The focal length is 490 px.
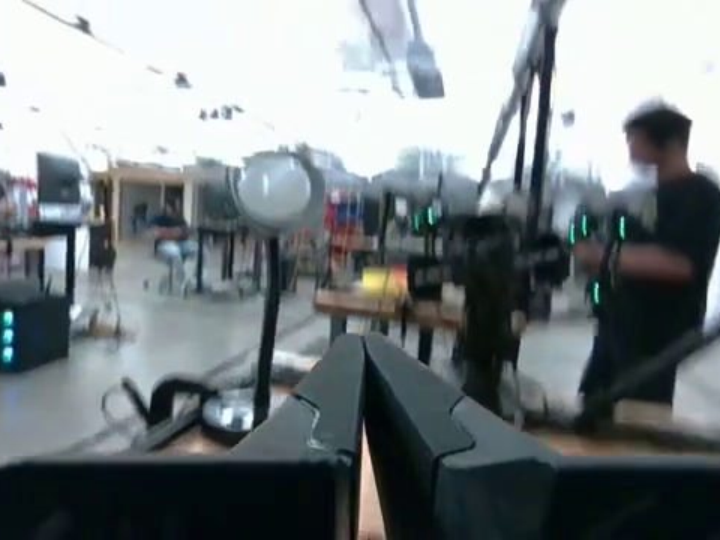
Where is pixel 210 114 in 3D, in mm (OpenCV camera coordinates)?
(-1616, -1676, 5145)

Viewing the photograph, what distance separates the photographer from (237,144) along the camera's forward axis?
208.55 inches

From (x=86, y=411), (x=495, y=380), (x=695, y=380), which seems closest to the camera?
(x=495, y=380)

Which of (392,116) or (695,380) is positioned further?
(392,116)

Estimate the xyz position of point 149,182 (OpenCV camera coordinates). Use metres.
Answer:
(-2.321, -0.966, 5.187)

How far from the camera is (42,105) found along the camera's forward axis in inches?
168.46

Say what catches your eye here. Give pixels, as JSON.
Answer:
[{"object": "person", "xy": [654, 257]}]

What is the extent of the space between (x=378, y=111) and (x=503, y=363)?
4929 mm

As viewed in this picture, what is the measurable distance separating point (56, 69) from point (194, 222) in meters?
1.97

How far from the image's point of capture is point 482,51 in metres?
4.81

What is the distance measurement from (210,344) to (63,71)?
2.91m

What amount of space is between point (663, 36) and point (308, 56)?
3.23 meters

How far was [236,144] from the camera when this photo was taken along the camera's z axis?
17.371ft

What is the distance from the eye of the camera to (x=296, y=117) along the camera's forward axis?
5364mm

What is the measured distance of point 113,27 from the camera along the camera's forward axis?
14.218 ft

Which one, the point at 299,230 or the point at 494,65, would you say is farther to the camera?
the point at 494,65

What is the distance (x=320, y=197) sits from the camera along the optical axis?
65.0 centimetres

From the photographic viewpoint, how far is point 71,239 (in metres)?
3.97
